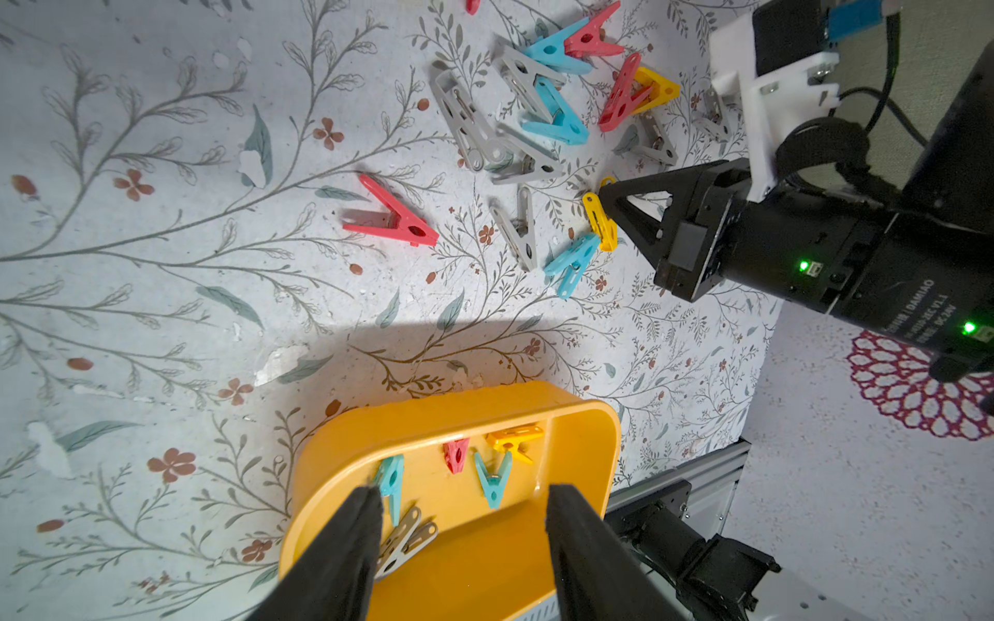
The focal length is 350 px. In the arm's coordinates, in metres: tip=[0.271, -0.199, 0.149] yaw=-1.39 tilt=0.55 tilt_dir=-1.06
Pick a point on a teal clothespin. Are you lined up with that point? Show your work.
Teal clothespin: pixel (567, 130)
Where the gripper would land: (355, 331)
Gap right in the picture ≈ 0.155 m
Gap up in the picture ≈ 0.116 m
Picture right, in the arm's axes = (cos(yaw), sin(yaw)) = (cos(-1.39), sin(-1.39)) = (0.180, -0.984)
Picture up, in the arm's axes = (-sin(yaw), cos(yaw)) = (0.984, 0.180)
Move = gap right × picture right + gap up × picture up = 0.155 × (0.180, -0.984) + 0.116 × (0.984, 0.180) = (0.142, -0.132) m
Goal = tip + move = (0.271, -0.199) + (0.142, -0.132) = (0.413, -0.331) m
Length of the move = √(0.142² + (-0.132)²) = 0.194 m
Lined up (within 0.02 m)? 0.194 ≥ 0.02, so no
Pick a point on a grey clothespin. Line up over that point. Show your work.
Grey clothespin: pixel (478, 141)
Where the gripper would land: (355, 331)
Gap right in the picture ≈ 0.075 m
Gap up in the picture ≈ 0.104 m
Picture right, in the arm's axes = (cos(yaw), sin(yaw)) = (cos(-1.39), sin(-1.39)) = (0.180, -0.984)
Picture up, in the arm's axes = (-sin(yaw), cos(yaw)) = (0.984, 0.180)
Move = gap right × picture right + gap up × picture up = 0.075 × (0.180, -0.984) + 0.104 × (0.984, 0.180) = (0.116, -0.055) m
Goal = tip + move = (0.271, -0.199) + (0.116, -0.055) = (0.387, -0.254) m
Length of the move = √(0.116² + (-0.055)²) = 0.128 m
Lined up already (within 0.02 m)? 0.128 ≥ 0.02, so no
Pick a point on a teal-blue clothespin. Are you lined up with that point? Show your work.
Teal-blue clothespin: pixel (574, 260)
Where the gripper would land: (355, 331)
Gap right in the picture ≈ 0.174 m
Gap up in the picture ≈ 0.027 m
Picture right, in the arm's axes = (cos(yaw), sin(yaw)) = (cos(-1.39), sin(-1.39)) = (0.180, -0.984)
Picture up, in the arm's axes = (-sin(yaw), cos(yaw)) = (0.984, 0.180)
Move = gap right × picture right + gap up × picture up = 0.174 × (0.180, -0.984) + 0.027 × (0.984, 0.180) = (0.058, -0.166) m
Goal = tip + move = (0.271, -0.199) + (0.058, -0.166) = (0.329, -0.365) m
Length of the move = √(0.058² + (-0.166)²) = 0.176 m
Lined up (within 0.02 m)? 0.176 ≥ 0.02, so no
